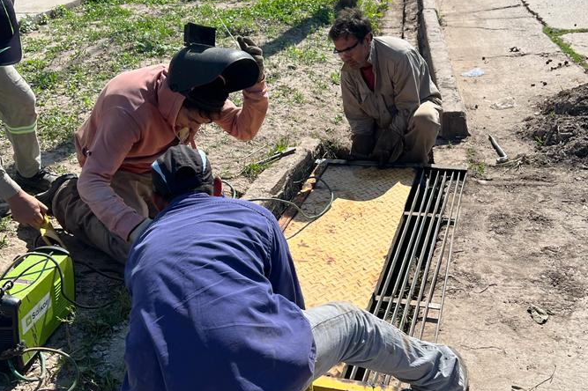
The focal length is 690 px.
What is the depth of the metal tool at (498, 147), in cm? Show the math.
Edges: (491, 134), (501, 163)
True span across the line of sight ≈ 23.6 cm
Apparent span = √((501 - 491)² + (163 - 134)²) = 31 px
Depth = focal length × true span / apparent span = 690 × 23.6 / 31 = 525.3 cm
